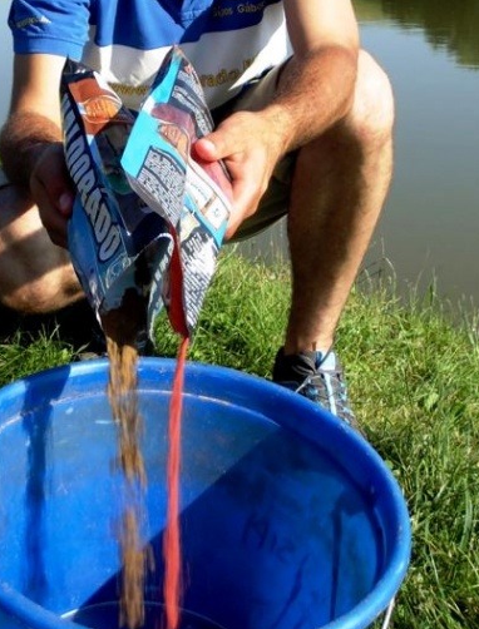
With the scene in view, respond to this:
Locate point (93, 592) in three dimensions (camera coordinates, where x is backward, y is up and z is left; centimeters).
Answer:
(-206, -52, 27)

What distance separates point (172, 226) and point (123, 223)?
89 mm

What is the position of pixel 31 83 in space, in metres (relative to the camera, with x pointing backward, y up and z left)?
(-2.25, 0.49, 0.44)

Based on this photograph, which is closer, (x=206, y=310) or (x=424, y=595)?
(x=424, y=595)

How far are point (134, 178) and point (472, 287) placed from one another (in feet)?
10.8

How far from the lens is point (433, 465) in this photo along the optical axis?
2.28m

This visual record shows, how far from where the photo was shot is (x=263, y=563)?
6.34 ft

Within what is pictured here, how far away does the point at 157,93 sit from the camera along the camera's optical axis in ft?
5.12

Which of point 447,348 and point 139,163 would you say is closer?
point 139,163

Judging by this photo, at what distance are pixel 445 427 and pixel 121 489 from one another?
2.67 ft

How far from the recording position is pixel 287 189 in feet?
8.57

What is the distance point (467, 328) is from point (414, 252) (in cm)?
131

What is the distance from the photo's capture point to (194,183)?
5.01 feet

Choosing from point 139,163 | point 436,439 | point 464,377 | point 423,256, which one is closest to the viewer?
point 139,163

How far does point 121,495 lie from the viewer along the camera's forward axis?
1.96 meters

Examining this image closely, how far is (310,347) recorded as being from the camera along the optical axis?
8.33ft

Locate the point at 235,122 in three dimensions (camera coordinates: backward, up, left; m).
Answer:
(-1.80, 0.33, 0.01)

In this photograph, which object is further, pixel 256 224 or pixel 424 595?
pixel 256 224

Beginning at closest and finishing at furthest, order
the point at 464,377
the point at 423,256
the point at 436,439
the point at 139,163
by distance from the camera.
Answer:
the point at 139,163, the point at 436,439, the point at 464,377, the point at 423,256

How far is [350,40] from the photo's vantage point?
227 cm

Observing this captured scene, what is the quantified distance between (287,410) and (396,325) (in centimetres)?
164

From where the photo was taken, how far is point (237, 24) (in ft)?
8.00

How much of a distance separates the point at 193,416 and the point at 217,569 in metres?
0.32
